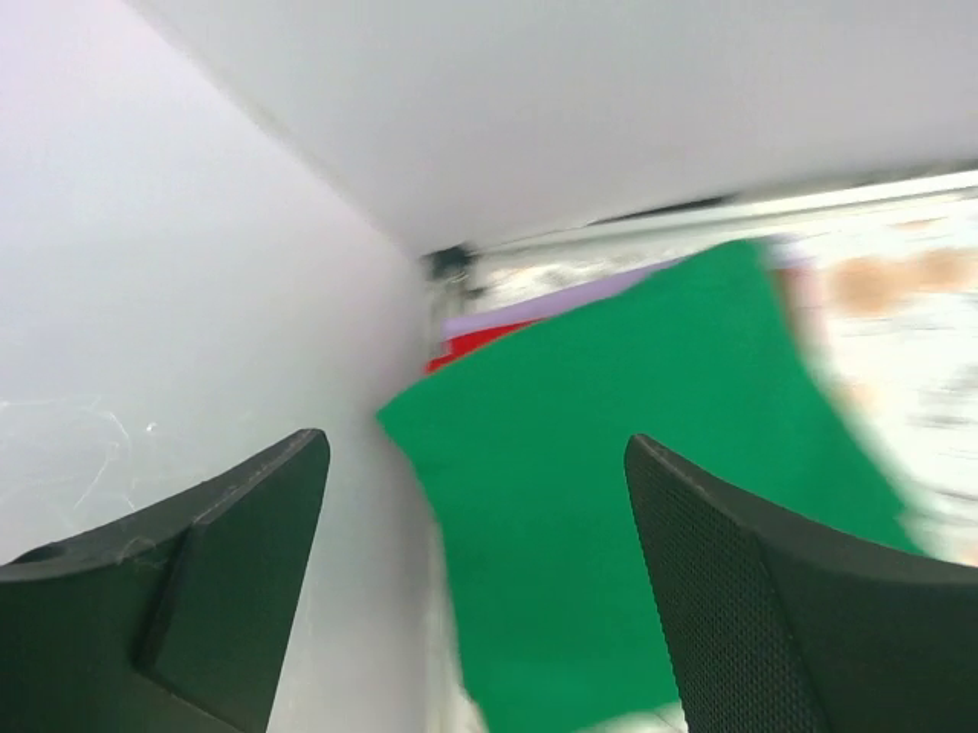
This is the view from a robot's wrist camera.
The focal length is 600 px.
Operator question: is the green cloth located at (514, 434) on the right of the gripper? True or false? True.
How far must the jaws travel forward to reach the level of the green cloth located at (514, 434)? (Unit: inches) About 4.5 in.
